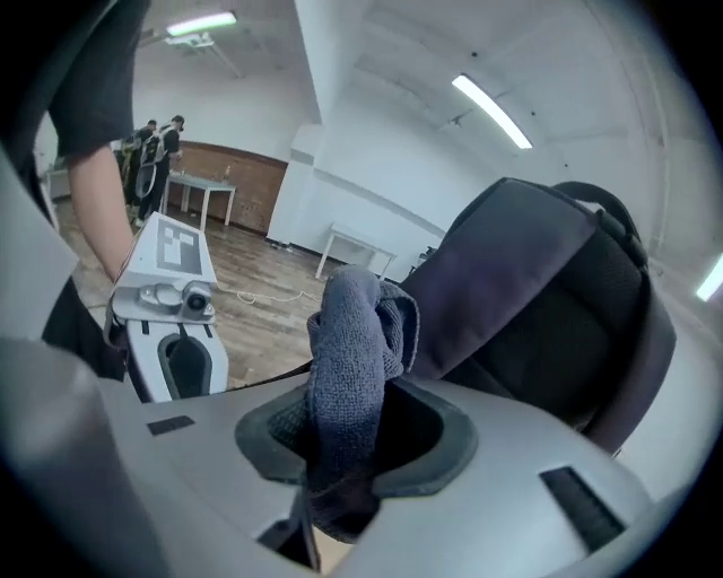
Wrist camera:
the spot at (288, 327) depth:
1.4 metres
the spot at (379, 156) depth estimate:
2.5 metres
the spot at (233, 211) z distance from camera:
2.7 metres
viewer distance to the spot at (330, 268):
3.0 metres
Euclidean distance the spot at (243, 238) to the spot at (288, 327):
2.2 metres
